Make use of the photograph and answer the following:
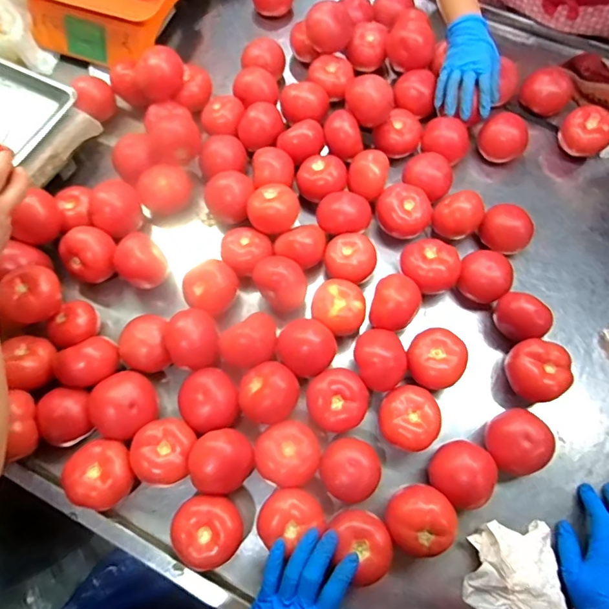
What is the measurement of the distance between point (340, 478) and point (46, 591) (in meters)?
1.013

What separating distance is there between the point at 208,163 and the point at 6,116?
11.64 inches

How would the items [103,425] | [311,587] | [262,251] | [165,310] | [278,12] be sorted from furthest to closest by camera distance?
[278,12] > [165,310] > [262,251] > [103,425] > [311,587]

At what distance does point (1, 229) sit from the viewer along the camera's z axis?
51.7cm

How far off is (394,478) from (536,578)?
18.5 centimetres

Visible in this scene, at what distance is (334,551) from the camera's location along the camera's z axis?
0.511 meters

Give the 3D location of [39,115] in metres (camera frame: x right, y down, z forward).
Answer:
(-0.393, -0.280, 0.693)

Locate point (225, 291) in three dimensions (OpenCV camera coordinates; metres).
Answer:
(-0.110, -0.017, 0.647)

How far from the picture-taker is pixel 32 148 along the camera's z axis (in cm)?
68.5

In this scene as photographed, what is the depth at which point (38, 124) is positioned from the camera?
0.688 meters

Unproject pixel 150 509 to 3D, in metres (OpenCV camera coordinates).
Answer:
(-0.193, 0.258, 0.589)

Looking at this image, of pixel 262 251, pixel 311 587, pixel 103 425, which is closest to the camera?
pixel 311 587

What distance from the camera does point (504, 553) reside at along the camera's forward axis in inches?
21.04

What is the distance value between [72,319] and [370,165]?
1.569 ft

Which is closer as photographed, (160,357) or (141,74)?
(160,357)

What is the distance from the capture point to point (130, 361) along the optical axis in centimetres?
62.3

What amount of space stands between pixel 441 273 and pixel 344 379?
0.665ft

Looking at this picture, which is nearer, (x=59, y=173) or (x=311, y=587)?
(x=311, y=587)

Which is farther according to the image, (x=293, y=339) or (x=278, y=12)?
(x=278, y=12)

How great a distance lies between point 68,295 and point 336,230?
41.2cm

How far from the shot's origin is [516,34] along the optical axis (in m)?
0.875

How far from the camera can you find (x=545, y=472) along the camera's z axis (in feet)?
1.964

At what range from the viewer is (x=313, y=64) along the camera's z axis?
79.9cm
